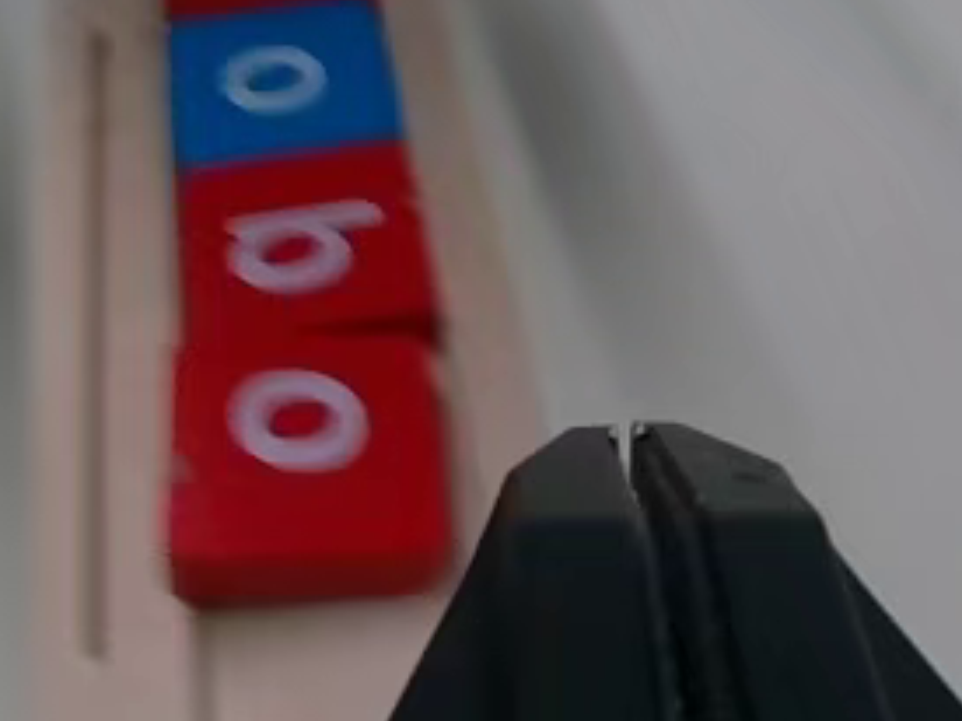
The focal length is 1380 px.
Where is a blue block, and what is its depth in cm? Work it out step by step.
Location: (271, 82)
Endpoints: (174, 97), (389, 66)
Size in the image = √((389 − 174)² + (97 − 66)²) = 217 px
Actual size ≈ 3.1 cm
Distance from the camera = focal length × actual size / size in the image = 1380 × 3.1 / 217 = 19.7 cm
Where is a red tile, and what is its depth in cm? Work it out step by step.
Location: (309, 439)
Endpoints: (173, 470), (446, 470)
Size in the image = 446 − 173 = 273 px
Actual size ≈ 3.1 cm
Distance from the camera = focal length × actual size / size in the image = 1380 × 3.1 / 273 = 15.7 cm
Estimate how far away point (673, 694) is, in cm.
6.6
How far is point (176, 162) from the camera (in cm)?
18.7
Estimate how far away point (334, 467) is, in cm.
15.6
